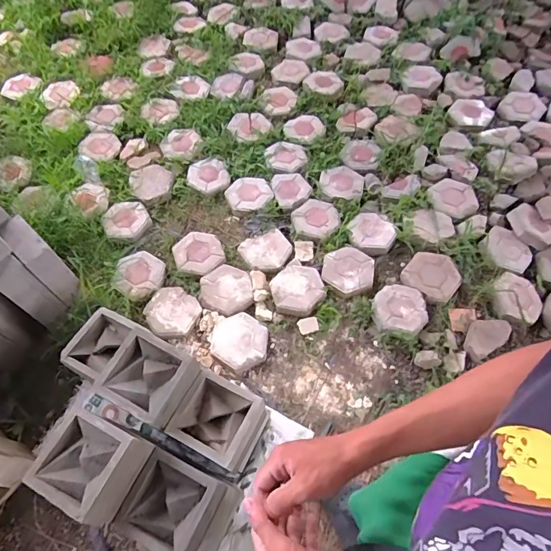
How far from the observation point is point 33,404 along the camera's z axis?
1.411 meters

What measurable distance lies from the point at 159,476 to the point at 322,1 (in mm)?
2402

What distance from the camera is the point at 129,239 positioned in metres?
1.672

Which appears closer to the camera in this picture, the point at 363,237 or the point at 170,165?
the point at 363,237

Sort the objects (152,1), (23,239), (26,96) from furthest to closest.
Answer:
1. (152,1)
2. (26,96)
3. (23,239)

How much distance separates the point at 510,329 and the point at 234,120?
145.6 centimetres

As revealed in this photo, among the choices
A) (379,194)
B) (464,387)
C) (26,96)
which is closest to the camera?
(464,387)

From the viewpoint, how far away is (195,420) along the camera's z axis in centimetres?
113.4

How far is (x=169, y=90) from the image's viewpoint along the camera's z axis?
2.001 meters

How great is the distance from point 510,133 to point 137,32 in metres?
1.908

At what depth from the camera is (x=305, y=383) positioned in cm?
144.2

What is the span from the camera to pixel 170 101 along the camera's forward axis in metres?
1.988

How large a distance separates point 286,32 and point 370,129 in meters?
0.762

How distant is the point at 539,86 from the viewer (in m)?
2.087

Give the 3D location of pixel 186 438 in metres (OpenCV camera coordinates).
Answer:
(-0.236, 0.433, 1.108)

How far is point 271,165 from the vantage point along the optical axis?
1.846 metres

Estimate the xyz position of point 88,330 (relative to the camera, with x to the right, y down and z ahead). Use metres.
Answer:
(-0.558, 0.164, 1.242)

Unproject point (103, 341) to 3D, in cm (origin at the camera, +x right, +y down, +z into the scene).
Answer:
(-51.4, 19.8, 124.6)

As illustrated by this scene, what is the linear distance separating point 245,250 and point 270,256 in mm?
104

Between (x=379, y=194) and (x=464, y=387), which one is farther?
(x=379, y=194)

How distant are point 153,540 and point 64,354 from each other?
0.552 meters

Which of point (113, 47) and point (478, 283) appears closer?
point (478, 283)

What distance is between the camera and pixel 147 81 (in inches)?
79.58
